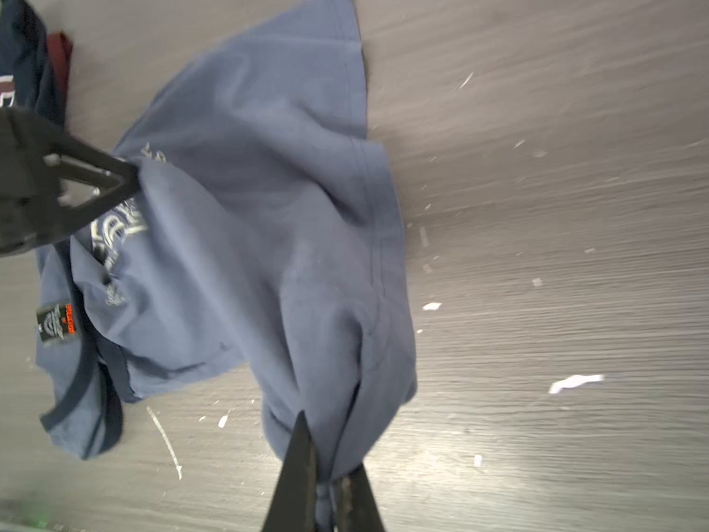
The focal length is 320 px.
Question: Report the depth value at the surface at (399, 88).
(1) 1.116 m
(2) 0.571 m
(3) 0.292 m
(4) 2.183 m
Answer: (3) 0.292 m

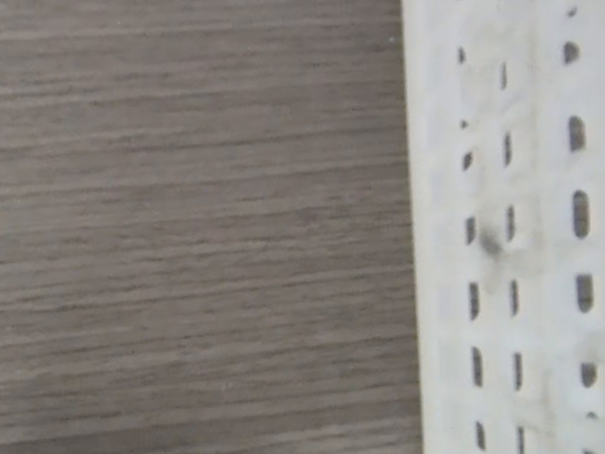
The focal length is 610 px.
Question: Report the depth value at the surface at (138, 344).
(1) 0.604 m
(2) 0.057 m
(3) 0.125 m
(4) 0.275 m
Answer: (3) 0.125 m

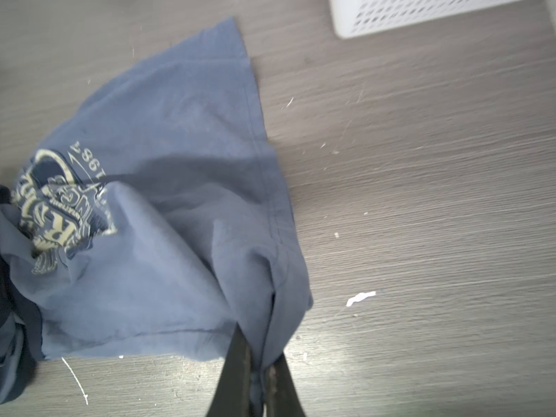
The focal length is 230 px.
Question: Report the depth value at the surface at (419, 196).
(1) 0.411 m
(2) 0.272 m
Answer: (2) 0.272 m

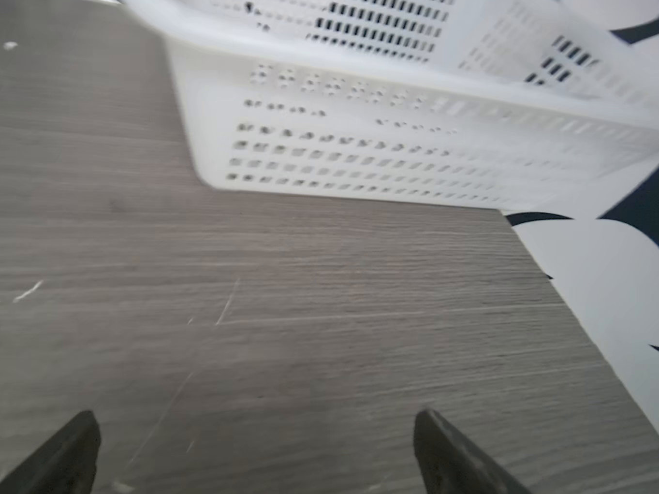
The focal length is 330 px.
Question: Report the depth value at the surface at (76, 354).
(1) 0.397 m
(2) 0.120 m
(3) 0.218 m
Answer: (2) 0.120 m

